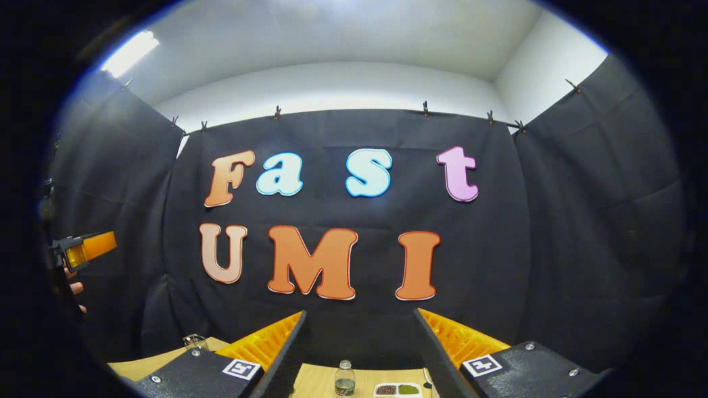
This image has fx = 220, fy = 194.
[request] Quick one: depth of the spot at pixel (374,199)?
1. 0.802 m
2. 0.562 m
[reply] 1
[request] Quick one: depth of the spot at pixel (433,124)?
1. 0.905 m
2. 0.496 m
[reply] 1
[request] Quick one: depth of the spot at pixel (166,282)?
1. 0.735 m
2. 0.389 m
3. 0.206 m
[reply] 1
